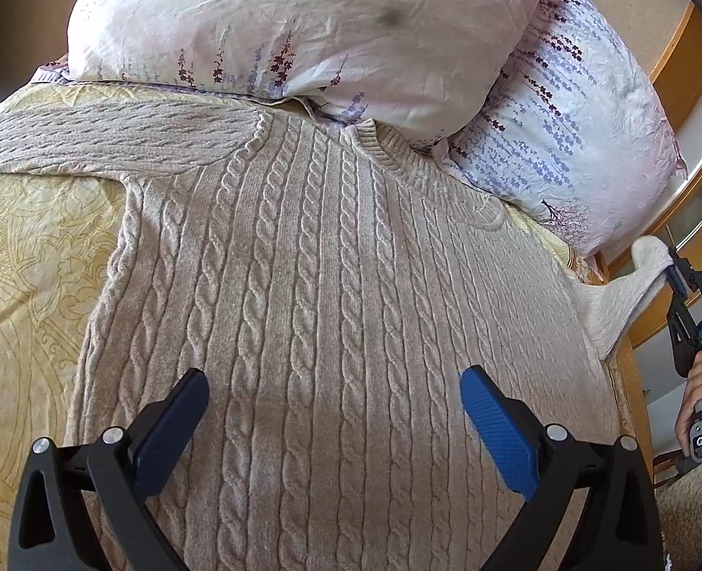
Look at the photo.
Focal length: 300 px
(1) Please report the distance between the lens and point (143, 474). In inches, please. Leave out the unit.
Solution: 2.0
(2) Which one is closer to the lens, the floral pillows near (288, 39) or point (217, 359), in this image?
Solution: point (217, 359)
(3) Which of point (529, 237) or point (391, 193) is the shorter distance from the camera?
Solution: point (391, 193)
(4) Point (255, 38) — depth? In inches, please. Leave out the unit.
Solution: 7.8
